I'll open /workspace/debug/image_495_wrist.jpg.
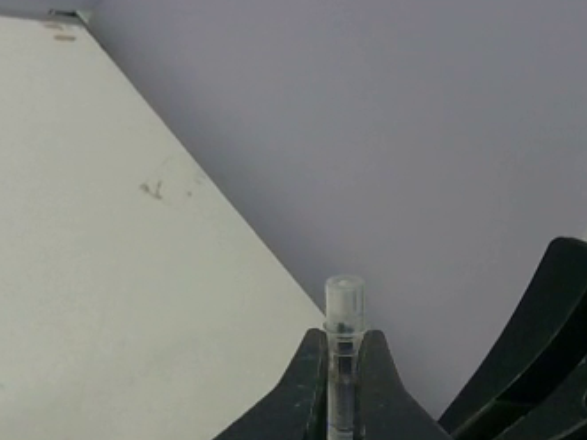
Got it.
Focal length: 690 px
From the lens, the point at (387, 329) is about 30.5 inches away.
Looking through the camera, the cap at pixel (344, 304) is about 5.6 inches away.
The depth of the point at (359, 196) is 30.4 inches.
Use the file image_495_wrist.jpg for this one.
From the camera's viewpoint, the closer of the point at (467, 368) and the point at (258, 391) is the point at (258, 391).
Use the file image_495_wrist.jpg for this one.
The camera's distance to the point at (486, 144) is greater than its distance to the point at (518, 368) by 19.5 inches.
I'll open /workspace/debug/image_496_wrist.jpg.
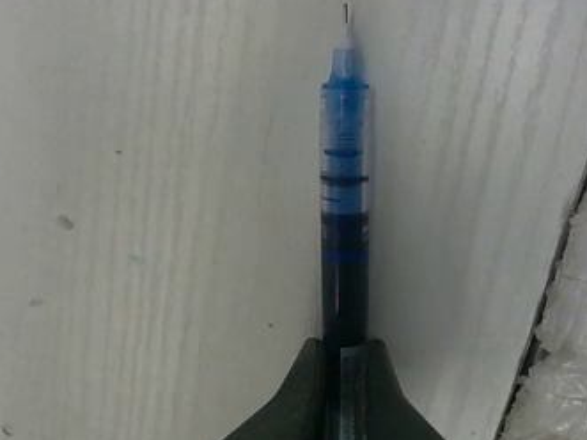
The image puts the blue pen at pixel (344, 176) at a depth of 5.2 inches.
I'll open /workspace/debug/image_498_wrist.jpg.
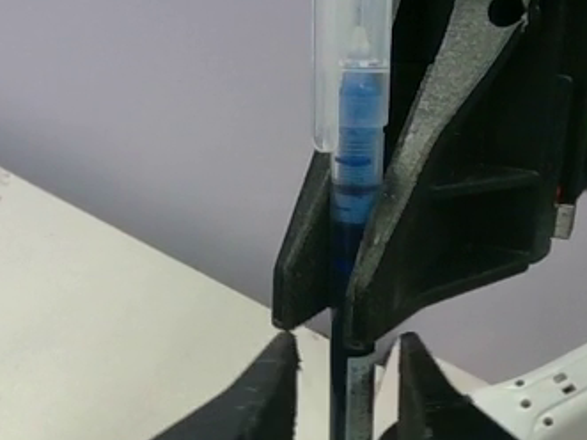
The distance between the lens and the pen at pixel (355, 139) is 5.3 inches.
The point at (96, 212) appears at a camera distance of 32.2 inches.
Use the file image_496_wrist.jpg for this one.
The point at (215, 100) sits 5.4 inches from the camera.
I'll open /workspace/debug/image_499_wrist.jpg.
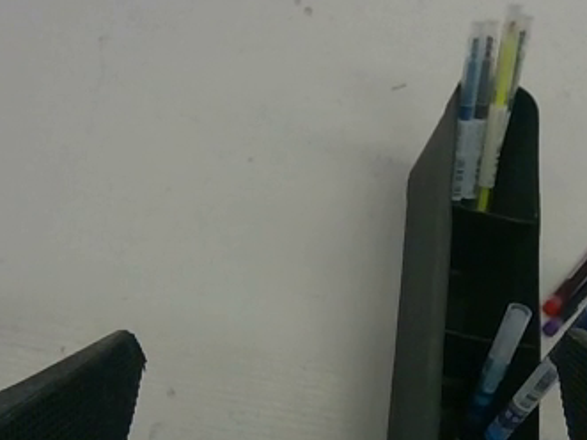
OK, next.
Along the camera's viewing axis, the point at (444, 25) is 20.8 inches out.
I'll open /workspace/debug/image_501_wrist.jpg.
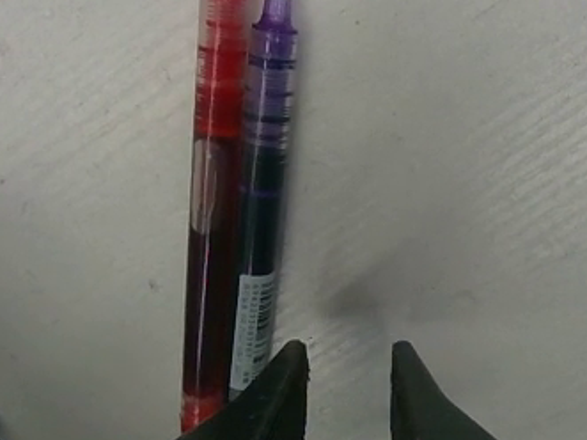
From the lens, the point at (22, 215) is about 6.6 inches away.
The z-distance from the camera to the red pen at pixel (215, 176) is 5.9 inches.
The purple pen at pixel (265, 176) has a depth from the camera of 5.8 inches.
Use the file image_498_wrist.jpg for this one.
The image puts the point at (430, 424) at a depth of 3.9 inches.
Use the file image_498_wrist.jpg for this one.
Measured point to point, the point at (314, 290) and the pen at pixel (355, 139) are 1.3 inches apart.
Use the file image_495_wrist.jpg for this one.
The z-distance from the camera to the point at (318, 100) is 30.9 inches.
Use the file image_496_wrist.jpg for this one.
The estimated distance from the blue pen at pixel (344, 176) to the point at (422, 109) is 0.8 inches.
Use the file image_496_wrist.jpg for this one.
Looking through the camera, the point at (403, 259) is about 5.6 inches away.
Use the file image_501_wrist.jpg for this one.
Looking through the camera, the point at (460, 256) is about 5.9 inches away.
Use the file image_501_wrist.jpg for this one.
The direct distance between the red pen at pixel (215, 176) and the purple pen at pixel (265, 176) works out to 0.4 inches.
